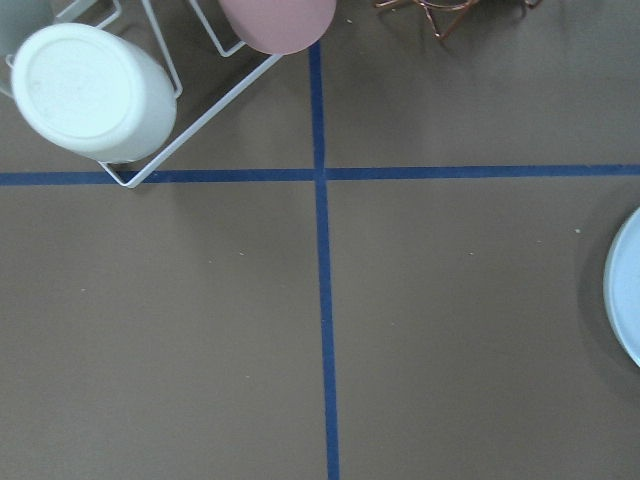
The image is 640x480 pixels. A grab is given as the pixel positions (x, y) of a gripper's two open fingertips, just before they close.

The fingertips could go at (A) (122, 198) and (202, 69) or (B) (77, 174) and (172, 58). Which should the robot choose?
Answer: B

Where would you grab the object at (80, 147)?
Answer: [[63, 164], [139, 31]]

